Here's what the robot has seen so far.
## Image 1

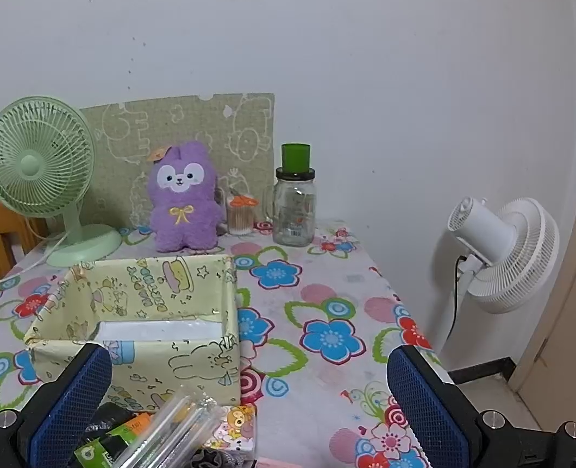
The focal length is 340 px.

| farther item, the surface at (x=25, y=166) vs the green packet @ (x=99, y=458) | The surface at (x=25, y=166). |
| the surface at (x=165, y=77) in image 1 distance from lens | 60.2 centimetres. |
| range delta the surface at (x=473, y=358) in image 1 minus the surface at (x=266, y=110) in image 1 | 45.5 centimetres. |
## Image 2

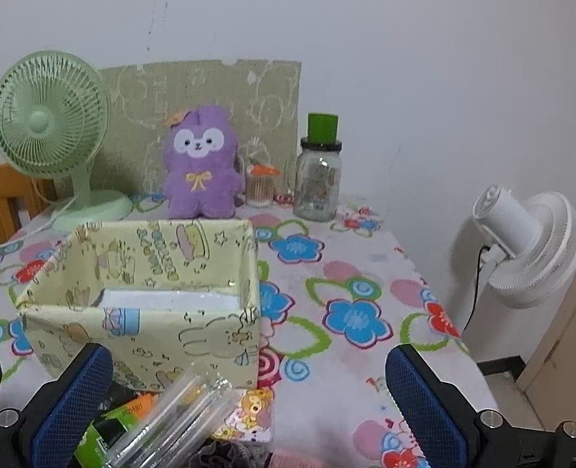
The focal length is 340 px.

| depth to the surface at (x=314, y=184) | 57.1 centimetres. |
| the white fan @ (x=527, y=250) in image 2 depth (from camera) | 59.4 centimetres. |
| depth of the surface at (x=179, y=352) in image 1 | 24.3 centimetres. |
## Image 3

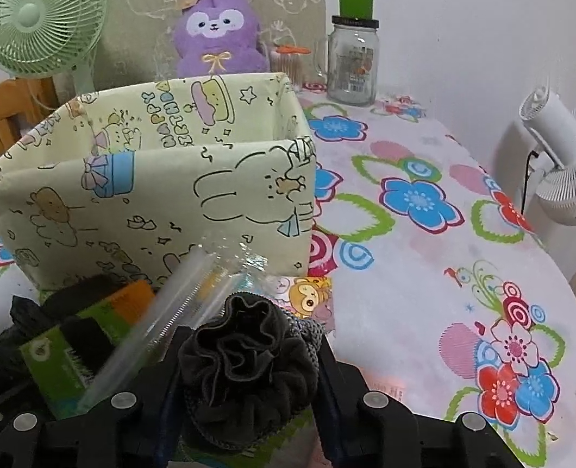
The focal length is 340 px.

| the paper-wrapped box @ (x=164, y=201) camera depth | 15.4 centimetres. |
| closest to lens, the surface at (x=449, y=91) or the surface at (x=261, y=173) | The surface at (x=261, y=173). |
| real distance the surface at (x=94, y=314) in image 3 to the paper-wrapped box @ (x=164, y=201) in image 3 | 6.4 centimetres. |
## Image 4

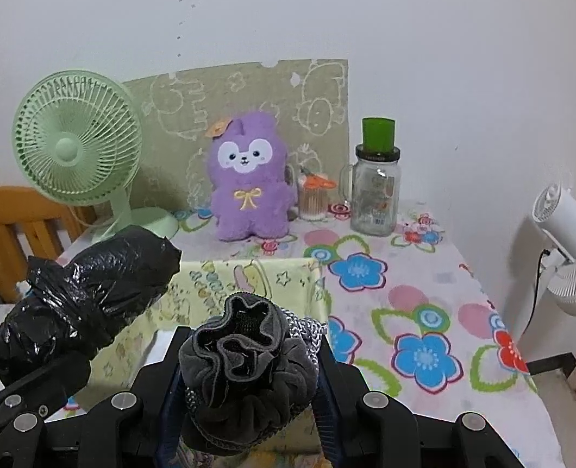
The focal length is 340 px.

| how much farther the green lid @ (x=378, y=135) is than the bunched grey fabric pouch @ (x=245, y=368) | 40.0 centimetres. |
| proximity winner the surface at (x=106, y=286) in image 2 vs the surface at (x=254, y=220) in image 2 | The surface at (x=106, y=286) in image 2. |
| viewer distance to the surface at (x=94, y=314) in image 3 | 12.9 centimetres. |
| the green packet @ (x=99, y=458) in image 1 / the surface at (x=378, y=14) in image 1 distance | 85.9 centimetres. |
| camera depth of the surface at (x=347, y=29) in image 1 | 61.6 centimetres. |
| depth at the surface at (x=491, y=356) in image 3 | 16.8 centimetres. |
